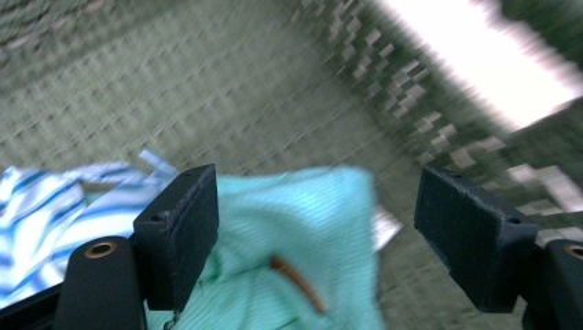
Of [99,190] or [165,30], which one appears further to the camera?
[165,30]

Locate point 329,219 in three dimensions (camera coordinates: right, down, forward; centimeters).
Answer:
(1.6, 2.3, 12.6)

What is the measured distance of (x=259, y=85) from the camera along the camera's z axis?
18.6cm

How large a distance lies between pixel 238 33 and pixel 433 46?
0.441 ft

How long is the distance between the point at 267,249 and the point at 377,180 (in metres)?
0.070

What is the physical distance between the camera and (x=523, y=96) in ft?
0.283

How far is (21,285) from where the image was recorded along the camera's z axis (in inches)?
6.07

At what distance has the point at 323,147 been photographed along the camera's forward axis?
0.173 m

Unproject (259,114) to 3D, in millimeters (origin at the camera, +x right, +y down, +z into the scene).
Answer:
(-20, -31, 181)

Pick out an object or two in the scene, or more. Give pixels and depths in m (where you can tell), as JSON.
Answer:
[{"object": "mint-green cloth", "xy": [303, 241]}, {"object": "blue-and-white striped cloth", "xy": [41, 212], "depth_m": 0.168}]

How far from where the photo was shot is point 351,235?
0.127 m

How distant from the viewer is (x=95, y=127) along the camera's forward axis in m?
0.185

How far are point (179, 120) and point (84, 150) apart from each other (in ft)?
0.199

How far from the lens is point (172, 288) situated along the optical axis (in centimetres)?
6.9

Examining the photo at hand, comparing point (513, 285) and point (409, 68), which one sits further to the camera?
point (409, 68)

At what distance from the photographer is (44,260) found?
15.7 centimetres

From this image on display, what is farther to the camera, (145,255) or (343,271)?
(343,271)

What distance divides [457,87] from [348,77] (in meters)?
0.074
